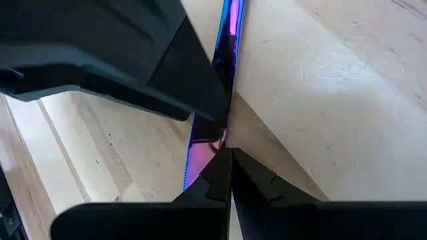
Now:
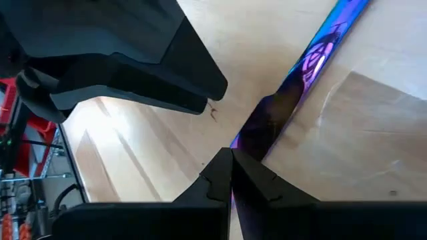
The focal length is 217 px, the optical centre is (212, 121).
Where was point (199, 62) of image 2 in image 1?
moved
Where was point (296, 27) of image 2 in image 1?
[209, 25]
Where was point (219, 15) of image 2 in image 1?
out of view
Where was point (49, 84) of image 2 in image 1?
moved
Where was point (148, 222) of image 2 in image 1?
on the gripper
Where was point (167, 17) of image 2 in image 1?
moved
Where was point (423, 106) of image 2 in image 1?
[274, 134]
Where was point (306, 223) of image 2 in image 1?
on the gripper
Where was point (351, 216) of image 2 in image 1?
on the gripper
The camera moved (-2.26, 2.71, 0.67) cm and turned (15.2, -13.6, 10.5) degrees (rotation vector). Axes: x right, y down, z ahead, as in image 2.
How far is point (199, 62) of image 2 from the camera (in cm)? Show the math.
In image 1: it moved, so can't triangulate
Estimated depth ≈ 9.5 cm
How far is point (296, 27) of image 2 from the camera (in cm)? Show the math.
In image 1: (209, 25)
Lens distortion: small
Without the rotation = (209, 25) rotated by (-15.2, 13.6, -10.5) degrees = (248, 84)
Shift in y = 84 - 27 = 57 px
Pixels from centre = 84 - 121 = -37 px
Depth = (focal length · move down - pixels from centre · move ahead) / shift = (217 · 2.71 - (-37) · 0.67) / 57 = (588.07 - (-24.79)) / 57 = 612.86 / 57 = 10.8 cm
